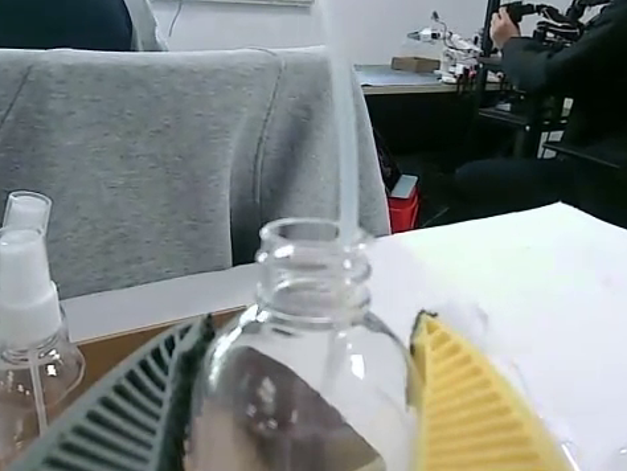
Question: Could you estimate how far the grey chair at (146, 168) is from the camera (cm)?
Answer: 46.1

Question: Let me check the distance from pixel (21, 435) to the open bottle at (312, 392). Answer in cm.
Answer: 19.3

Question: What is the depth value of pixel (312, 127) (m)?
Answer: 0.551

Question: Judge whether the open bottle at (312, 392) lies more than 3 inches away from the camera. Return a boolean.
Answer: true

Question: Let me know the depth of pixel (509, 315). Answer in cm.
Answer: 50.4

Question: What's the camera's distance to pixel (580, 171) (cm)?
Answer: 178.3

